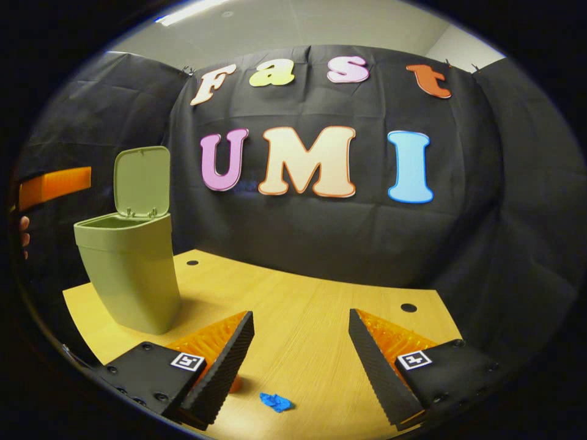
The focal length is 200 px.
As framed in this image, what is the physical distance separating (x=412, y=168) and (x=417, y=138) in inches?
5.43

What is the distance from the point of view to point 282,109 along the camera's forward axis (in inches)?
28.97

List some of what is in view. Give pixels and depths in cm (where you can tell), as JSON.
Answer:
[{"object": "wooden table", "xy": [309, 293], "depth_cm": 58.9}, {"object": "green desktop bin", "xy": [128, 278], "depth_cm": 24.7}, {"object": "small blue crumpled paper", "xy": [276, 401]}]

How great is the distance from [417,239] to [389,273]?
17.2 centimetres

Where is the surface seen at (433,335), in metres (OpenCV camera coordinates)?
(0.343, 0.309, 0.321)

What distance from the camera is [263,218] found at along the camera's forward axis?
2.622 feet

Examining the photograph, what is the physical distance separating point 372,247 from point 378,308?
248mm

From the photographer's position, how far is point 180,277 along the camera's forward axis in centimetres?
60.6

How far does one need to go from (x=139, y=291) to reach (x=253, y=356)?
0.849 ft

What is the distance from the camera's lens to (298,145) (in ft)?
2.366

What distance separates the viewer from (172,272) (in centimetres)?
39.7

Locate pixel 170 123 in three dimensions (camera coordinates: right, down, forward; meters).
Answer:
(-0.793, -0.738, 0.995)

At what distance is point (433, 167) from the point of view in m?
0.554

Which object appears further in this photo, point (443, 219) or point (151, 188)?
point (443, 219)

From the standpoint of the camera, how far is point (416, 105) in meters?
0.548

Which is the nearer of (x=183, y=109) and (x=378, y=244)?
(x=378, y=244)

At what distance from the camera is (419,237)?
59.5 centimetres

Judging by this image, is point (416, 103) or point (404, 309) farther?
point (416, 103)
